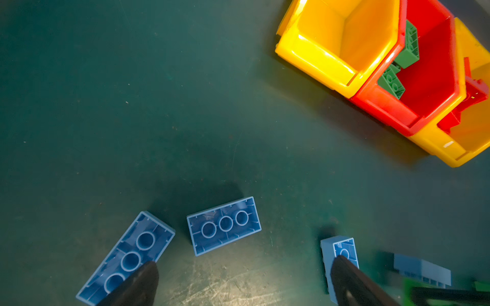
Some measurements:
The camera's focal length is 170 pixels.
Prompt: Within 0.9 in, is the end effector aimed at the blue lego at x=218, y=225?
Response: no

Prompt: Is the yellow plastic bin at x=339, y=36 positioned less than 7.8 in from the arm's fingertips?
Response: no

Prompt: Check whether the blue brick at x=414, y=268 sits less than 7 in away from the jaw tips.
Response: no

Prompt: What is the projected distance from the fingertips to the blue lego at x=218, y=225 along the approach direction?
Response: approx. 2.2 in

